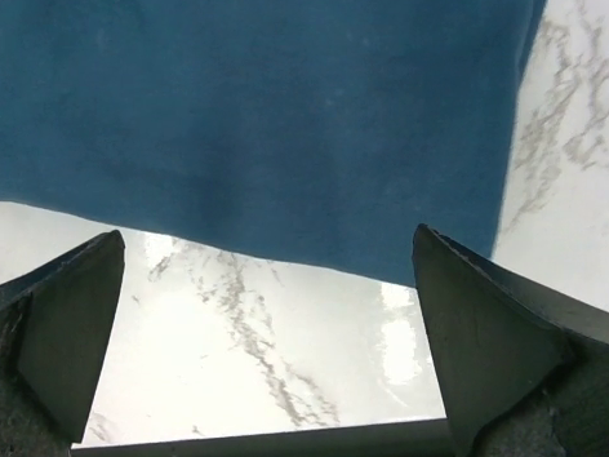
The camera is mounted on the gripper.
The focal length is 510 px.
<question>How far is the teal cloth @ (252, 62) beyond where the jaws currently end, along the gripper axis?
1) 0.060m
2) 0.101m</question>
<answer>2</answer>
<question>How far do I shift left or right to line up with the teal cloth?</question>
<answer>left by 0.007m</answer>
